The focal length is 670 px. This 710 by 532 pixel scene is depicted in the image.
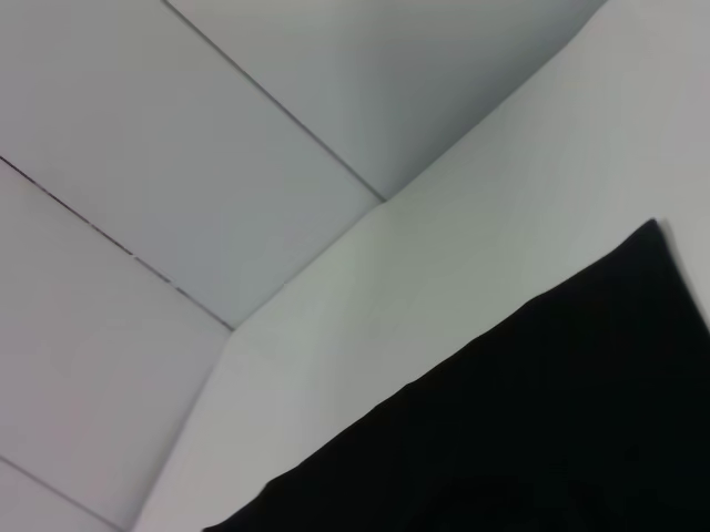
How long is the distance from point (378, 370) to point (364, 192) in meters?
0.458

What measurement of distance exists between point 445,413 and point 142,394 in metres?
0.725

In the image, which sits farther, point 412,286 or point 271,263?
point 271,263

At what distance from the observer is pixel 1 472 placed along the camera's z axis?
2.920 feet

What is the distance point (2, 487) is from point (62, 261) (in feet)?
1.205

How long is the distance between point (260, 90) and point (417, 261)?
39.6cm

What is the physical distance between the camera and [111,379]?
1.058m

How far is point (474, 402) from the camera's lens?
478mm

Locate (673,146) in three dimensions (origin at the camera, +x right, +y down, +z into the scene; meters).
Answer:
(0.229, -0.089, 0.499)

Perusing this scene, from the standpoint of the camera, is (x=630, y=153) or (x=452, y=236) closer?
(x=630, y=153)

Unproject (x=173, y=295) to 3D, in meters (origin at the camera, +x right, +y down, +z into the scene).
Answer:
(-0.340, 0.050, 1.216)

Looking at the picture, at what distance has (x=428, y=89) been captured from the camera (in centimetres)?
94.6

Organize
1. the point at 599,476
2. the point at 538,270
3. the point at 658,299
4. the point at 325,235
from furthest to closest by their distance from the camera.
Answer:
the point at 325,235 → the point at 538,270 → the point at 658,299 → the point at 599,476

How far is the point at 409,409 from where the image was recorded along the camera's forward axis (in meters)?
0.545

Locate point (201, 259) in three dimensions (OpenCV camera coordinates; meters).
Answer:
(-0.280, -0.013, 1.172)

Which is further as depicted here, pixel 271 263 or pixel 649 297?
pixel 271 263

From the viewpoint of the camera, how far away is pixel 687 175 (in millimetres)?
463

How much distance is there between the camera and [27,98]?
1040mm

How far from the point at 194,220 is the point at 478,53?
20.86 inches

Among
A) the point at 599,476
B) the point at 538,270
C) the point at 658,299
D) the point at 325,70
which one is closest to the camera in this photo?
the point at 599,476

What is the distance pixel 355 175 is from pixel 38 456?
601 mm

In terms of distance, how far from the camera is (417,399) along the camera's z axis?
0.546m

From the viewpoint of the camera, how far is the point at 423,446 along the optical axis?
493mm
